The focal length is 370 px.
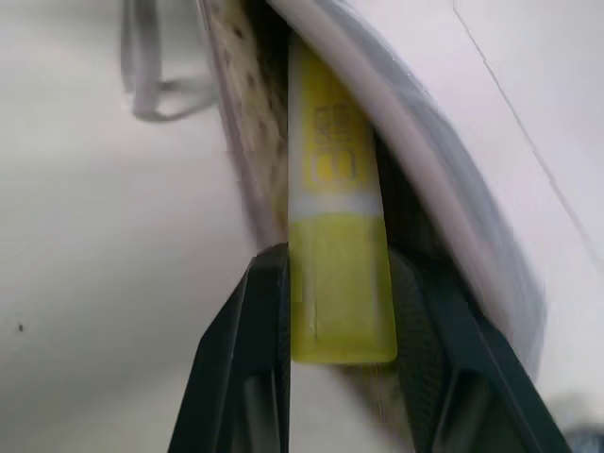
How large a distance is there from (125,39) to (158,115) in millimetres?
37

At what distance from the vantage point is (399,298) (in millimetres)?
82

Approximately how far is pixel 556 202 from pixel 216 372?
10.81 inches

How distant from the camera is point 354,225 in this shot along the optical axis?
0.090 m

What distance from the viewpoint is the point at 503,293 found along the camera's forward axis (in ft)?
0.219

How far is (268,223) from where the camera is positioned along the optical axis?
112 mm

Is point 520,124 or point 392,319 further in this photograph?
point 520,124

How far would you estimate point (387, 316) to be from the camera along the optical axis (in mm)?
82

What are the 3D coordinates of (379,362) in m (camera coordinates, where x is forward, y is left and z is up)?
(0.082, -0.018, -0.030)

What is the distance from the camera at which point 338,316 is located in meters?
0.082

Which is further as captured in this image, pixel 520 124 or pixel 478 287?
pixel 520 124

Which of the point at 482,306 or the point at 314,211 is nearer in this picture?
the point at 482,306

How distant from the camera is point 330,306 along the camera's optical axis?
0.083 meters

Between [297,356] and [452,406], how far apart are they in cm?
3.4

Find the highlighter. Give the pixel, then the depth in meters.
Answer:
[335, 245], 0.088 meters

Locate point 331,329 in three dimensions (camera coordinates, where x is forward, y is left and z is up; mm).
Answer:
(81, -8, -23)

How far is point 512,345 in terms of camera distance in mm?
64

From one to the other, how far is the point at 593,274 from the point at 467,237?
0.238 m
